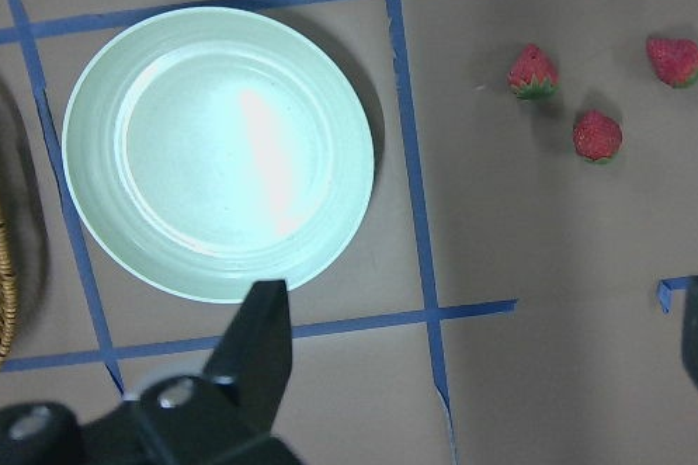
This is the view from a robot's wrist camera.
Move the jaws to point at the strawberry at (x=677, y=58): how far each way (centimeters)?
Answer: Right: 13.4 centimeters and up: 3.4 centimeters
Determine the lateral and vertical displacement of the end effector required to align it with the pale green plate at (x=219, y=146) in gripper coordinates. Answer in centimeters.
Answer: Left: 16.4 centimeters and down: 2.6 centimeters
